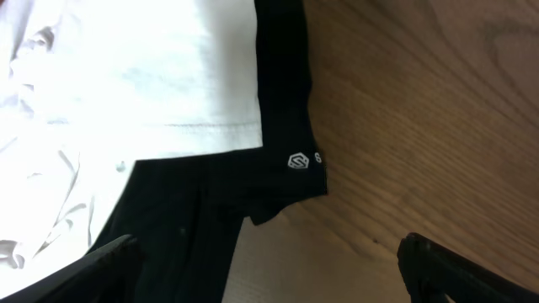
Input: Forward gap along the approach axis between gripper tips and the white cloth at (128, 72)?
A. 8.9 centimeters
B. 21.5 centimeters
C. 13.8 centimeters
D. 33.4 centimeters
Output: C
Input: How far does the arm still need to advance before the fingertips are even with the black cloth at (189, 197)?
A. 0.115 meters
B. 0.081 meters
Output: A
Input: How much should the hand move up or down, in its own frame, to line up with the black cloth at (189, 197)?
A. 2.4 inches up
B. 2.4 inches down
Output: B
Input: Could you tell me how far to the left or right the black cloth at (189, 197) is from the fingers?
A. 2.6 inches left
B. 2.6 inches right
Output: A
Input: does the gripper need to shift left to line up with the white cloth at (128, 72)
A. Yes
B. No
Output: A
